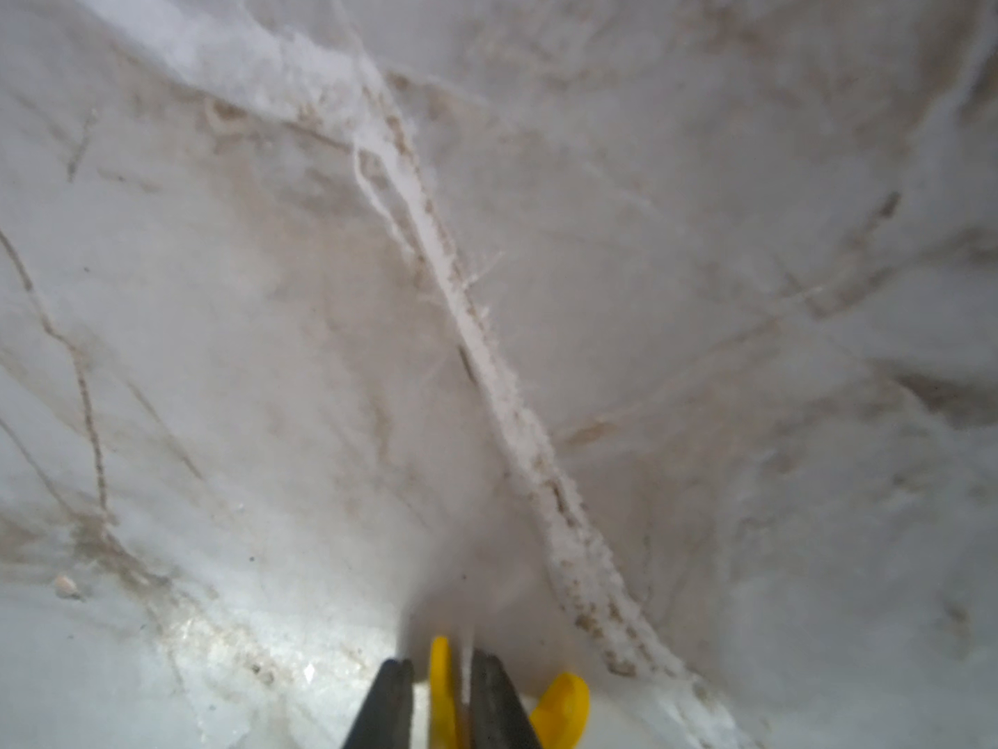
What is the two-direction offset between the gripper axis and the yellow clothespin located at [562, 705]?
2.3 cm to the right and 0.1 cm down
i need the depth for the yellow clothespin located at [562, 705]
About 9.2 cm
